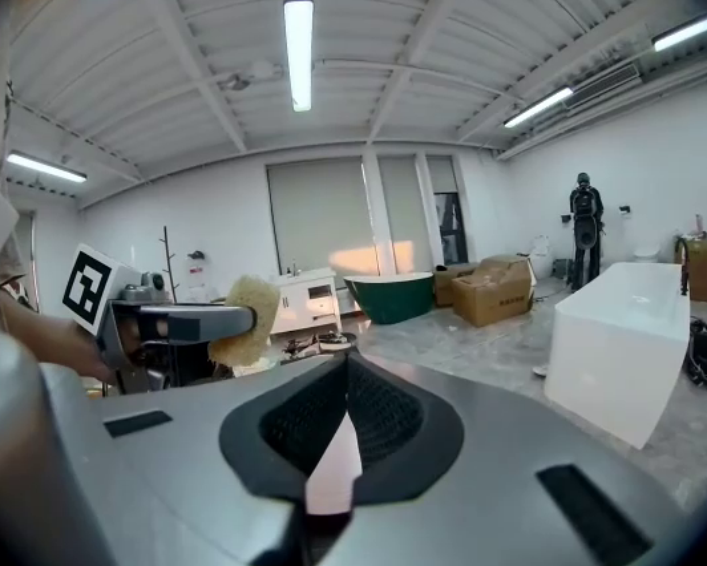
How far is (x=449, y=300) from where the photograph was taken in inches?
106.80

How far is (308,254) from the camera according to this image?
10.078ft

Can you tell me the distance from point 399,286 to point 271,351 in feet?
5.77

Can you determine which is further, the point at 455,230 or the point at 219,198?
the point at 455,230

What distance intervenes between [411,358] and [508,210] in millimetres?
3918

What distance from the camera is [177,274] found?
2524 mm

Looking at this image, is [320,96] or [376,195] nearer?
[320,96]

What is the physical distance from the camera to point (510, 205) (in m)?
3.50

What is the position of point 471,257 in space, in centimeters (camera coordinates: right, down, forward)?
(231.5, -46.6, 362.1)

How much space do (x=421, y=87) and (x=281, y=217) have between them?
2736mm

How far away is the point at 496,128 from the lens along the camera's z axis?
2.65 meters

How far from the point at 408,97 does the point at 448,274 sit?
251.0 cm

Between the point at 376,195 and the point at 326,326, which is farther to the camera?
the point at 376,195

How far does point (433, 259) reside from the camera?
11.199ft

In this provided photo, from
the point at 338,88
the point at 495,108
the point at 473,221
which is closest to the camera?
the point at 338,88

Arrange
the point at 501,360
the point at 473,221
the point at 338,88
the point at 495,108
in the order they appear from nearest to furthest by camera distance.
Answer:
the point at 501,360
the point at 338,88
the point at 495,108
the point at 473,221

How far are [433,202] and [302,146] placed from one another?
244.7 centimetres

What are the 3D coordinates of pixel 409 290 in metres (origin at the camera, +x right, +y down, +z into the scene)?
(0.740, 0.103, 2.601)

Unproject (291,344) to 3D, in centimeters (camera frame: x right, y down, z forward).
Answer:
(-73.3, 75.0, 233.6)

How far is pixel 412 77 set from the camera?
1.61 meters

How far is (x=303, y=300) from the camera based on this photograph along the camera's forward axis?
8.257 feet

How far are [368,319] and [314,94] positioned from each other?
120.77 inches

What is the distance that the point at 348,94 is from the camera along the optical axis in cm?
185.7
